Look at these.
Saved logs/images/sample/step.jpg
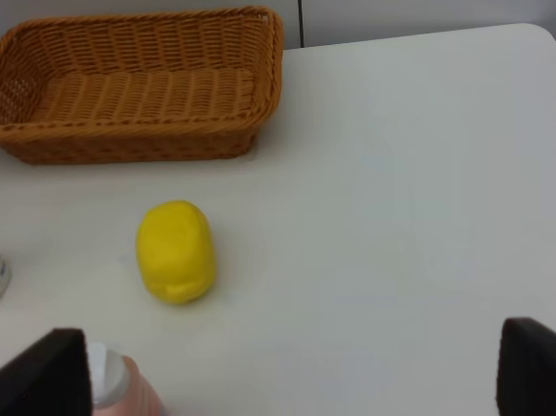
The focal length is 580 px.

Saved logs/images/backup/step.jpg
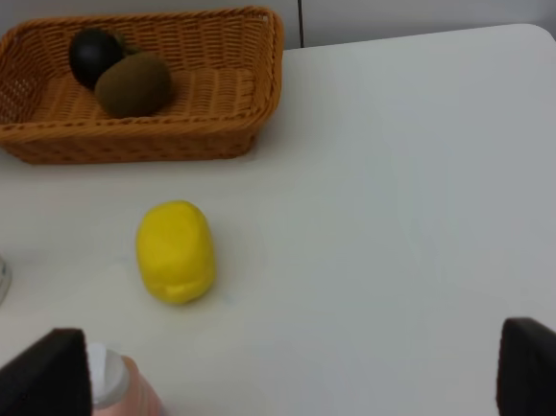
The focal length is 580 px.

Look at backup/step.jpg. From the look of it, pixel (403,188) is 20.0 inches from the camera.
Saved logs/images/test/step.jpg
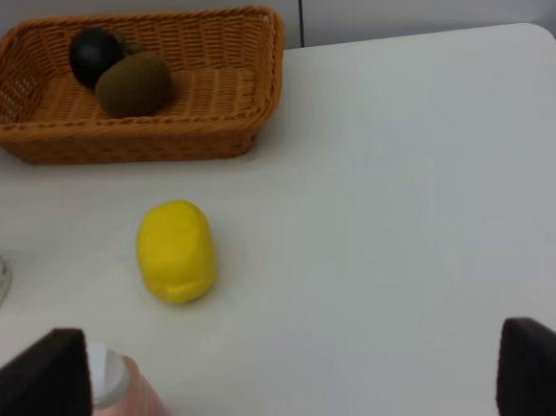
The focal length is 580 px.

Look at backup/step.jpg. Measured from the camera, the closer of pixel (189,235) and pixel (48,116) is pixel (189,235).
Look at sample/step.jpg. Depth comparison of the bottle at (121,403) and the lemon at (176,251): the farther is the lemon.
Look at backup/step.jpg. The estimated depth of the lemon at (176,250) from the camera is 16.2 inches.
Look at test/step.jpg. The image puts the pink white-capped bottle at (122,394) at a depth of 11.7 inches.
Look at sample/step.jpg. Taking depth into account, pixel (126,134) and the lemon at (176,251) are 5.4 inches apart.
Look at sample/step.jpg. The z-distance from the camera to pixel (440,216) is 19.0 inches.
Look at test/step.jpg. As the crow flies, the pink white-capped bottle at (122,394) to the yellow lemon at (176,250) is 5.1 inches.
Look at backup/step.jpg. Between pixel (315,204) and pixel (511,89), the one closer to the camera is pixel (315,204).
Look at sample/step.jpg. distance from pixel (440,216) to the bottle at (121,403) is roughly 11.6 inches
